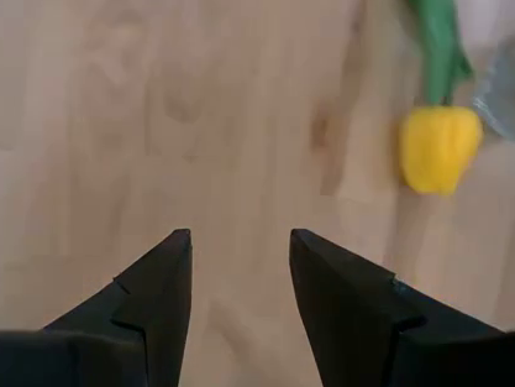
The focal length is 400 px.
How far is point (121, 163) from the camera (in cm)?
17.0
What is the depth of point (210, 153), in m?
0.182
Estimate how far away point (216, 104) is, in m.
0.182
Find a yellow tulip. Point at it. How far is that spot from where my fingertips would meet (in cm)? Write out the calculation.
Where the fingertips would meet: at (241, 254), depth ≈ 11.0 cm
Yellow tulip: at (441, 129), depth ≈ 18.4 cm
Forward = object depth − fingertip depth = 18.4 − 11.0 = 7.4 cm
Right of the fingertips ≈ 10.0 cm
Down from the fingertips ≈ -4.5 cm
Straight-line distance = √(forward² + right² + down²) = √(7.4² + 10.0² + (-4.5)²) = 13.2 cm
